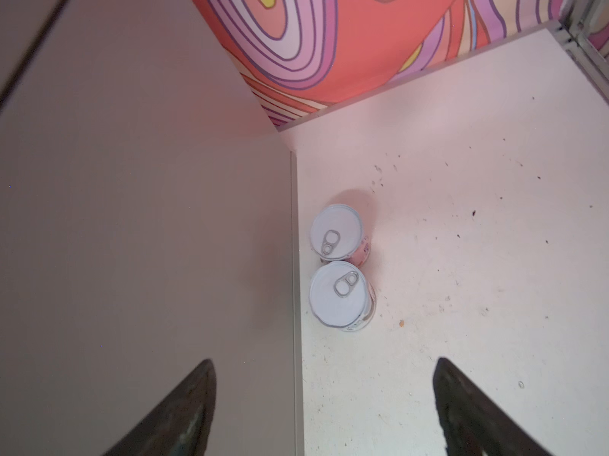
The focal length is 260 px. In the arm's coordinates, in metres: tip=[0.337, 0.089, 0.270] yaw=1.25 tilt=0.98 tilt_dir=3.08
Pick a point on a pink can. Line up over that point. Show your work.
Pink can: pixel (338, 239)
Where the gripper would land: (393, 364)
Gap right in the picture ≈ -0.044 m
Gap up in the picture ≈ 0.137 m
Picture right, in the arm's axes = (cos(yaw), sin(yaw)) = (cos(1.25), sin(1.25)) = (0.315, 0.949)
Picture up, in the arm's axes = (-sin(yaw), cos(yaw)) = (-0.949, 0.315)
Move = gap right × picture right + gap up × picture up = -0.044 × (0.315, 0.949) + 0.137 × (-0.949, 0.315) = (-0.144, 0.001) m
Goal = tip + move = (0.337, 0.089) + (-0.144, 0.001) = (0.193, 0.090) m
Distance to move = √((-0.144)² + 0.001²) = 0.144 m
Lined up to begin with (within 0.02 m)? 0.144 ≥ 0.02, so no
